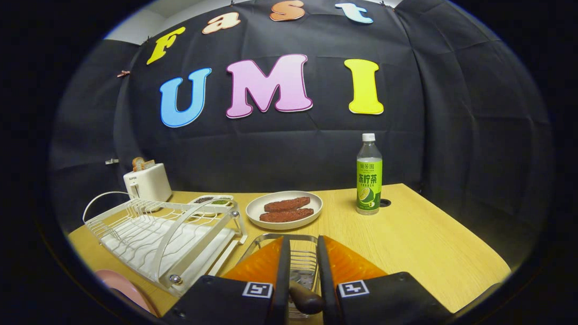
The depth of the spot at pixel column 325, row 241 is 12.3 cm.
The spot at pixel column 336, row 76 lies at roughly 62.1 cm from the camera.
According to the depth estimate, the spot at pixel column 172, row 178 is 73.1 cm from the camera.
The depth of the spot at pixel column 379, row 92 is 62.1 cm.
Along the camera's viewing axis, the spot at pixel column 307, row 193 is 49.0 cm out.
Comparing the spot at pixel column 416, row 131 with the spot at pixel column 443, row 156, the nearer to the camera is the spot at pixel column 443, row 156.
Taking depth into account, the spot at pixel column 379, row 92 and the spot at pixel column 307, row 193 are 57.3 cm apart.
